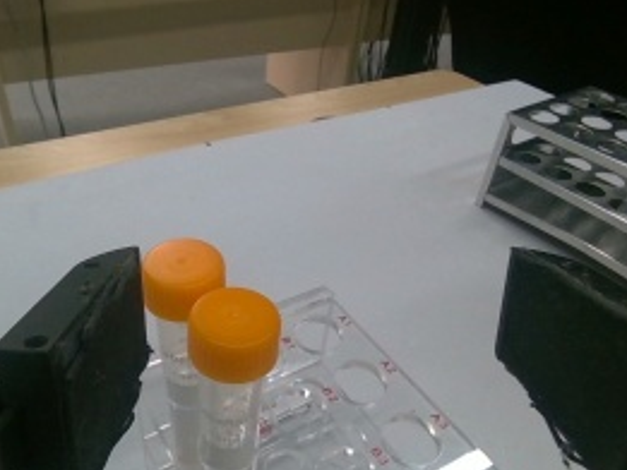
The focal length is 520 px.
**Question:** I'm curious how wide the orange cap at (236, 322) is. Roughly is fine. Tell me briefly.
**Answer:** Approximately 2 cm.

